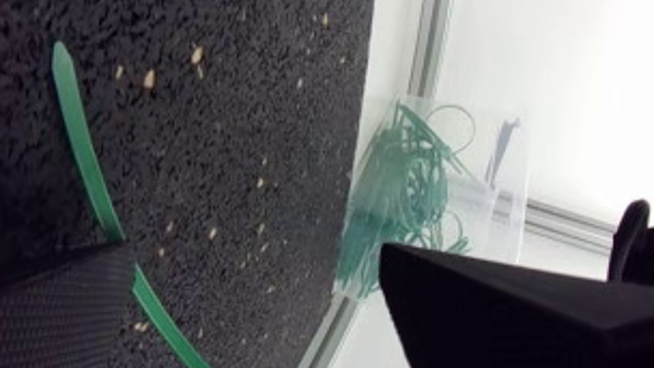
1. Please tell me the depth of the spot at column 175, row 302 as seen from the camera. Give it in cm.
17 cm
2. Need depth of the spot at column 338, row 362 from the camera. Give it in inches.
26 in
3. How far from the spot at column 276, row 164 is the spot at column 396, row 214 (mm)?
251 mm
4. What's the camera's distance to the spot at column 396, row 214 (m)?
0.46 m
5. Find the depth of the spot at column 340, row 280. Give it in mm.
546 mm
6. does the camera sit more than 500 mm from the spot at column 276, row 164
Nope
